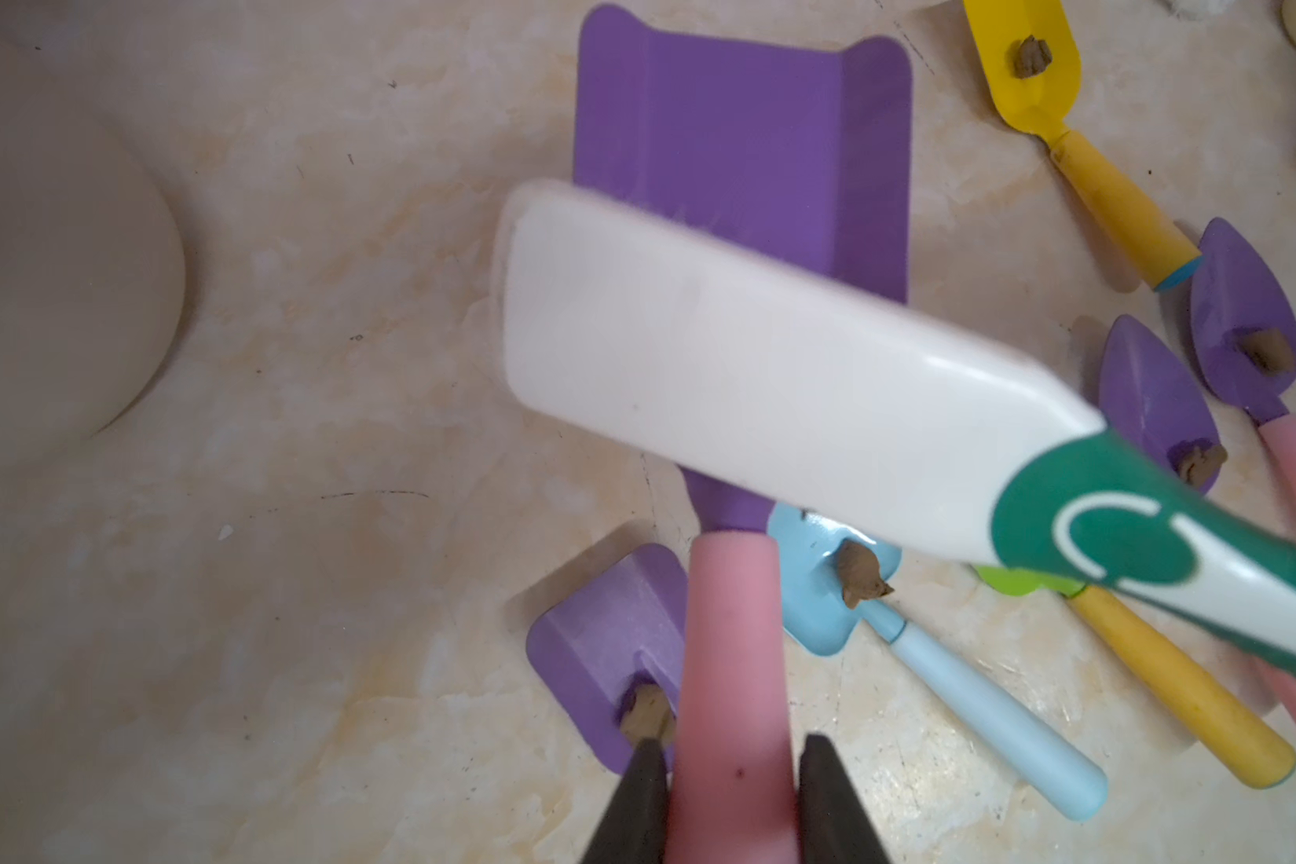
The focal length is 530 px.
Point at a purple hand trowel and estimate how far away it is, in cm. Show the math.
Pixel: (1153, 404)
Opposite edges: (1107, 339), (1189, 452)
Apparent size = √((1189 − 1107)² + (452 − 339)²) = 140 px
Actual size ≈ 7.5 cm
Depth = focal length × actual size ÷ apparent size = 530 × 7.5 ÷ 140 = 28.4 cm
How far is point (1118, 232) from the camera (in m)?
0.30
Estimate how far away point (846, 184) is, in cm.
11.9
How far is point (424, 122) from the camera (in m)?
0.29
